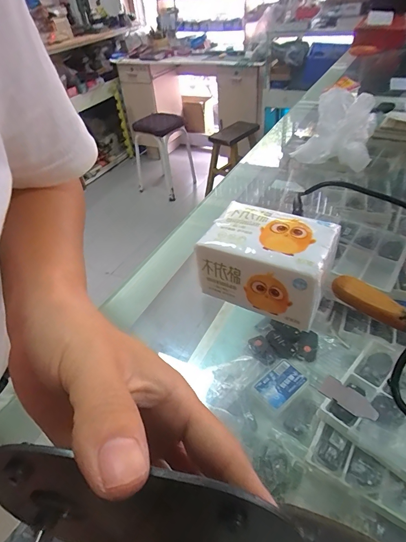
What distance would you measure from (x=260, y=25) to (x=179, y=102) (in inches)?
32.91

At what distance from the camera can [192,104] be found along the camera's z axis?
259.1cm

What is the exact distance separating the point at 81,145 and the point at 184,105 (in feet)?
8.81

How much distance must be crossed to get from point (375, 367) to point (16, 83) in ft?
1.87

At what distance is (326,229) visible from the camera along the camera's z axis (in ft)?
1.00

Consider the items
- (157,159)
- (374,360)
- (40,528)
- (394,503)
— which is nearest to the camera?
(40,528)

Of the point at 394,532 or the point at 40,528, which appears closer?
the point at 40,528

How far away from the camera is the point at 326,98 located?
568 millimetres

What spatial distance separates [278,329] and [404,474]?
0.990ft

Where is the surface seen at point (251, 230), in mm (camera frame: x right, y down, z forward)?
(45, -38, 302)

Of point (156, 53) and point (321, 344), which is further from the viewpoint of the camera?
point (156, 53)

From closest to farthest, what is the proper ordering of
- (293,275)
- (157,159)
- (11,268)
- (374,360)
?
(11,268) < (293,275) < (374,360) < (157,159)

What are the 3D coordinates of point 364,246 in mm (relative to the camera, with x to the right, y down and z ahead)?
(320, -48, 640)

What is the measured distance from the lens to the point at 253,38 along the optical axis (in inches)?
70.89

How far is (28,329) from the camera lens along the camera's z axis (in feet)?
0.46

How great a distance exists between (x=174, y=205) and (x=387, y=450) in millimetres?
2092

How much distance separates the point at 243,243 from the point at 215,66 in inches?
78.18

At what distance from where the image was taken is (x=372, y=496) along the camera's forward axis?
41.8 cm

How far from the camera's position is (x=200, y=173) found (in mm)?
2303

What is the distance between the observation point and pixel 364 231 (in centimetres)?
68.2

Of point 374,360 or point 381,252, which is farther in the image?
point 381,252

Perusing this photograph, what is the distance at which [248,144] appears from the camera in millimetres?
1932

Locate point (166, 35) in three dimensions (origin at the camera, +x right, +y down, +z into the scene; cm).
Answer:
(-24.6, -160.5, 220.3)
